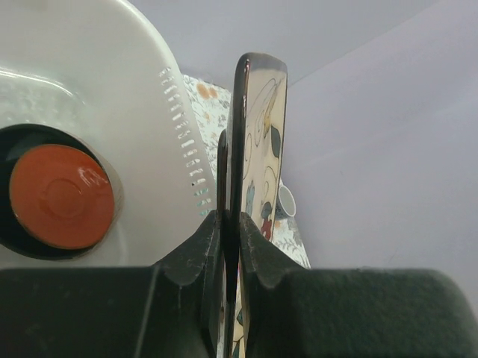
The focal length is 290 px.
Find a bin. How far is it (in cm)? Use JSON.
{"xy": [112, 89], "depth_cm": 37.0}
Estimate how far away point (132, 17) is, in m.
0.327
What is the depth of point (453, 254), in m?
0.647
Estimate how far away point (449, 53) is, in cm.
64.8
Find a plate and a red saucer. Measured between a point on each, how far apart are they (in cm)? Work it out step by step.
Plate: pixel (254, 134), depth: about 14.3 cm
Red saucer: pixel (61, 195), depth: about 31.1 cm
Offset across the image: about 19.8 cm
Depth offset = 31.1 - 14.3 = 16.8 cm
Straight-line distance = sqrt(offset across the image^2 + depth offset^2) = sqrt(19.8^2 + 16.8^2) = 26.0 cm
